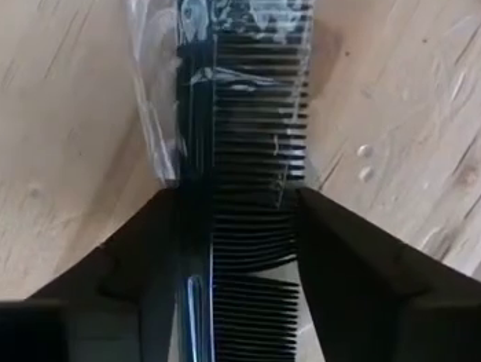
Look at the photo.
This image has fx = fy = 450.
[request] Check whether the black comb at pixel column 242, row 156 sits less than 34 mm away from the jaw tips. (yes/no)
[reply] yes
